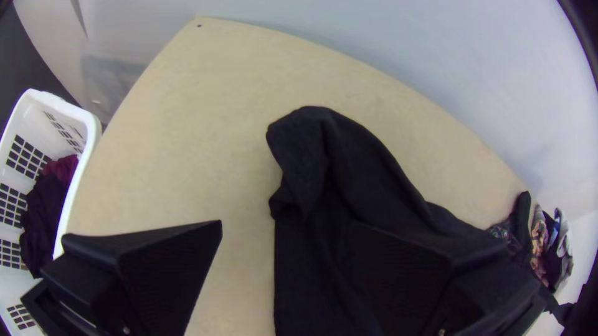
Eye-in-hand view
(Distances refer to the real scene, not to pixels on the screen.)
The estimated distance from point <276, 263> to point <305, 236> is 3.5 cm.
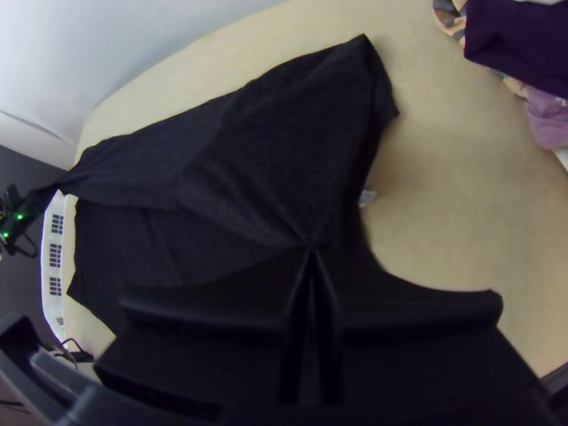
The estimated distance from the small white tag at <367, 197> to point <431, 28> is 19.6 cm.
